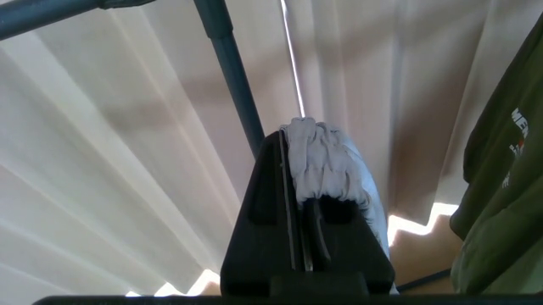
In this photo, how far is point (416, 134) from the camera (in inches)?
26.72

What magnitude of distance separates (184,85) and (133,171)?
25.0 centimetres

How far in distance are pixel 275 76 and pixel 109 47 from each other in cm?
25.9

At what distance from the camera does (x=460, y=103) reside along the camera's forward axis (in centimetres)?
62.6

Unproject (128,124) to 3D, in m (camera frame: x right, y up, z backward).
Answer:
(-0.263, 0.051, -0.517)

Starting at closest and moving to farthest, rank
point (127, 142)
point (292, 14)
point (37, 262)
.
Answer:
point (292, 14) < point (127, 142) < point (37, 262)

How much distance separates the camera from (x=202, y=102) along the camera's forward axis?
502 millimetres

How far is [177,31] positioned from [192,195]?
409mm

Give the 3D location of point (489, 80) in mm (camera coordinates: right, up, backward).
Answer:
(468, 151, -580)

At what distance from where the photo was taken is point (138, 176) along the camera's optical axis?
0.613m

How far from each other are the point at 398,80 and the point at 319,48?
0.674 feet

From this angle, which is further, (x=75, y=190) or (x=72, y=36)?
(x=75, y=190)

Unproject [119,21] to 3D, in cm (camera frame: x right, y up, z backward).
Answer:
(-21.3, 18.5, -39.2)

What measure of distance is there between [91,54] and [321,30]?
0.356 m

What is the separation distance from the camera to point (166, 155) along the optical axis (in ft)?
1.936

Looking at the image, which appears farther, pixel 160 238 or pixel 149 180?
pixel 160 238

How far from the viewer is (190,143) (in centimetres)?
57.0

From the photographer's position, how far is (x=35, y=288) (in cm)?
91.4

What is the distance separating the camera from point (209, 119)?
52.9cm

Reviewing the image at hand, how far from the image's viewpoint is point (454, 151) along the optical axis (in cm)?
74.0

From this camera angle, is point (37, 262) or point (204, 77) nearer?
point (204, 77)

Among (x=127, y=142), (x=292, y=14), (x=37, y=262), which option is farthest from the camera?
(x=37, y=262)

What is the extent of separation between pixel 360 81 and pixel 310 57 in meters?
0.134
